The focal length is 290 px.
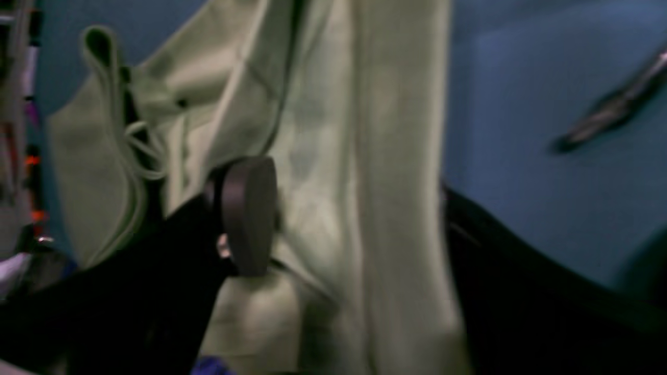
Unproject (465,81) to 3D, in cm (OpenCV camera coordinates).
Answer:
(4.4, -3.6, 9.5)

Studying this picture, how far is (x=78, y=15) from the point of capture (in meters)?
0.309

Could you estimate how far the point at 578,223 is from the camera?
0.084m

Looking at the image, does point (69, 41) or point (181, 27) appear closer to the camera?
point (181, 27)

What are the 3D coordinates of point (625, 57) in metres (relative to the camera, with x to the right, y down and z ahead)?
(0.079, -0.035, 0.076)

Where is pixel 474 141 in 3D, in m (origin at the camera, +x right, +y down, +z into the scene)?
(0.048, -0.016, 0.098)

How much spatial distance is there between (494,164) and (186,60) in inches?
7.31

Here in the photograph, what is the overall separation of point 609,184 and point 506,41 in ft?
0.172

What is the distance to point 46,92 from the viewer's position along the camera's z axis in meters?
0.404

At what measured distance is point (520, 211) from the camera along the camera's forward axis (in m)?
0.092

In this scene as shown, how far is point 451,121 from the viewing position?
0.306ft

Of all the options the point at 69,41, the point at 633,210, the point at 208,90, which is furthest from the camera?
the point at 69,41

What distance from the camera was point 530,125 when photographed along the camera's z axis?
3.50 inches

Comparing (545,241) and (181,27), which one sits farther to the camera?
(181,27)

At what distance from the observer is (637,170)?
76 millimetres

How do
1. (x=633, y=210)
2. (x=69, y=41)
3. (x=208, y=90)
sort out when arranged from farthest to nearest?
(x=69, y=41), (x=208, y=90), (x=633, y=210)

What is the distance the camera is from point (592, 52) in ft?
0.261

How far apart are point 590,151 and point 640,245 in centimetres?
2.9

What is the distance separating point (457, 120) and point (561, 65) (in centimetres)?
3.2

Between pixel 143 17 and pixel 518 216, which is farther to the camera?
pixel 143 17

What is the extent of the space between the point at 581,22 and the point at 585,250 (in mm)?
66

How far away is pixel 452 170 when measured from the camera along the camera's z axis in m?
0.095
